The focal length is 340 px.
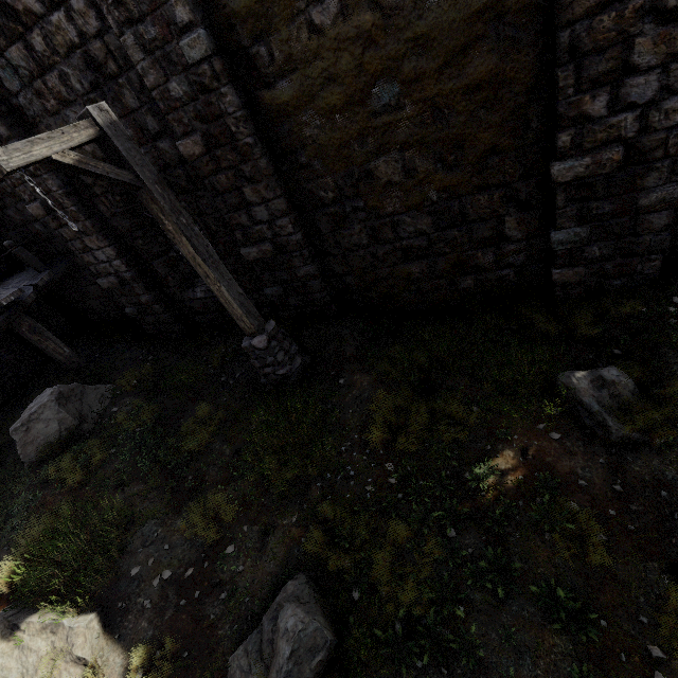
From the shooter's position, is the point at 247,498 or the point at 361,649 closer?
the point at 361,649

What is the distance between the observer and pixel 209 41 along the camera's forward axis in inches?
179

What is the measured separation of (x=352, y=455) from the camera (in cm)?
503

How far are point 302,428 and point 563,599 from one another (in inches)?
143

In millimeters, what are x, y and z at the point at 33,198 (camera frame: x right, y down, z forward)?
(-6635, -3047, 7359)

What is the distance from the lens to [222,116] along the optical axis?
5.12 metres

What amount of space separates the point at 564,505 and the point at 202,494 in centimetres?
506

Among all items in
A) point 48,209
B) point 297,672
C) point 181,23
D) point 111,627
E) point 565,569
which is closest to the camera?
point 297,672

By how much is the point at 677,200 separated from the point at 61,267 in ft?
40.8

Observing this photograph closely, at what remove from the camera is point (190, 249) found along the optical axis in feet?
16.2

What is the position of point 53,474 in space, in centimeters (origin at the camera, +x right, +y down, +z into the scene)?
(-502, 237, 596)

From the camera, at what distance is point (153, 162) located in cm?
630

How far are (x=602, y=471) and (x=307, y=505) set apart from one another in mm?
3657

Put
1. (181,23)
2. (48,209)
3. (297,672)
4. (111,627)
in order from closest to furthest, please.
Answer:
(297,672), (111,627), (181,23), (48,209)

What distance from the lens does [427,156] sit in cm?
503

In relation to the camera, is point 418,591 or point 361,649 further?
point 418,591

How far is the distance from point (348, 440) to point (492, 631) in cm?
268

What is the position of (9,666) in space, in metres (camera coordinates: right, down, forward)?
(-3.53, 3.51, 3.63)

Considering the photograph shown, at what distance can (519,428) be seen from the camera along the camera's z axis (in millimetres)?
4699

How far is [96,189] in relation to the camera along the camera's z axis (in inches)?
278

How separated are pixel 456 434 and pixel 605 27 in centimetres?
483

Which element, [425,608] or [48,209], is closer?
[425,608]

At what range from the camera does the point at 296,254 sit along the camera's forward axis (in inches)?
256
